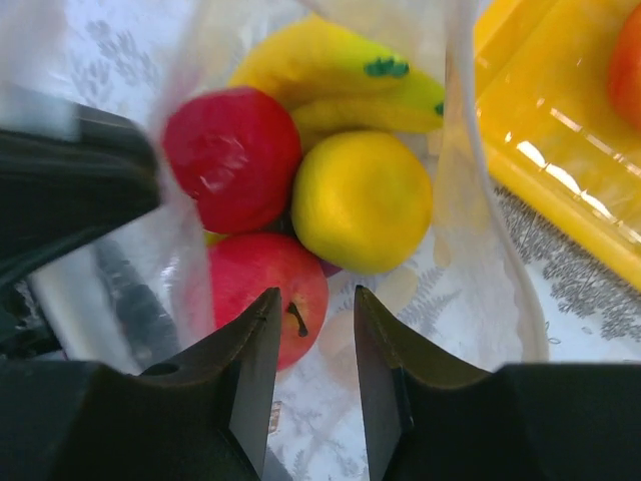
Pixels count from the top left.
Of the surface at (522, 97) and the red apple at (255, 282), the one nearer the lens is the red apple at (255, 282).
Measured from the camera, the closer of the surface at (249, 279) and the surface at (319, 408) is the surface at (249, 279).
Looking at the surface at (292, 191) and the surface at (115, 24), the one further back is the surface at (115, 24).
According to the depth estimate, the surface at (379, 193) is 184mm from the camera.
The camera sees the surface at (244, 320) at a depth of 107mm.
